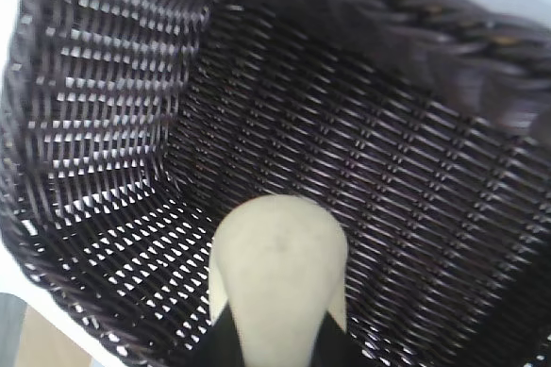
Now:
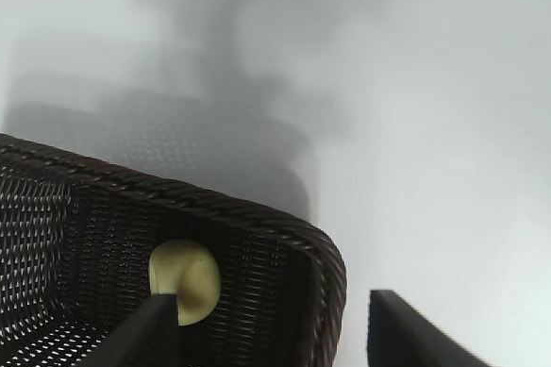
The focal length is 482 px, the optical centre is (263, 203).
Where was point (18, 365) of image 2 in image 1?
[108, 253]
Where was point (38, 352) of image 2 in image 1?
[135, 239]
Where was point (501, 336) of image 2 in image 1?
out of view
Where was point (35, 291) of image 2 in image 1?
[137, 149]
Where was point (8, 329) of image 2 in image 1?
[96, 197]
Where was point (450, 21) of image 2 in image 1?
out of view
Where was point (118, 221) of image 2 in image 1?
[279, 75]
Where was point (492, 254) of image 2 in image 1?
out of view
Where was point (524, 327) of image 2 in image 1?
out of view
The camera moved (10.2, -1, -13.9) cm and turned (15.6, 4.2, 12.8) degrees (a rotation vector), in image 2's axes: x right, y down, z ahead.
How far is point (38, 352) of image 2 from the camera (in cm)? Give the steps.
Match in image 1: (135, 239)
Lens distortion: small
With the camera's turn undone = (135, 239) rotated by (-15.6, -4.2, -12.8) degrees = (114, 414)
Disparity in x = 114 - 38 = 76 px
Pixels from centre = 114 - 263 = -149 px
Depth = (focal length * move right - pixels from centre * move ahead) / disparity = (482 * 10.2 - (-149) * (-13.9)) / 76 = (4916.4 - 2071.1) / 76 = 2845.3 / 76 = 37.4 cm
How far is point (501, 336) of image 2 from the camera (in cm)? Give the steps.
Match in image 1: out of view, so can't triangulate
Estimated depth ~ 32.9 cm
